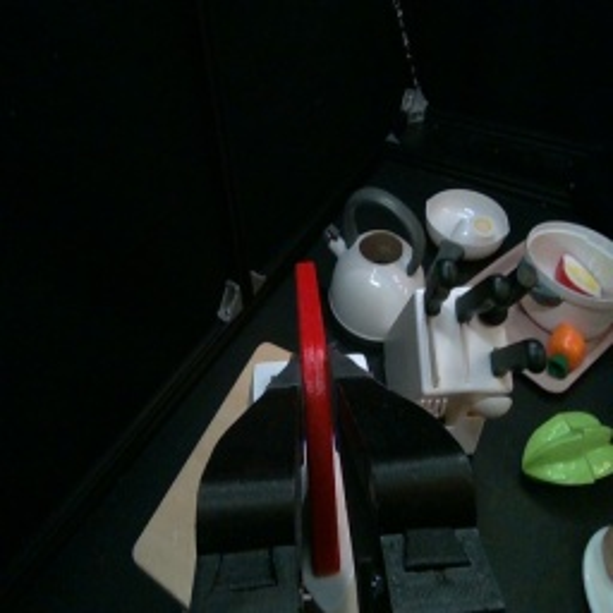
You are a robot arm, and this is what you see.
Prompt: How far from the camera would you say the point at 499,386 is?
a. 5.6 cm
b. 26.2 cm
c. 12.1 cm
d. 2.6 cm
Response: b

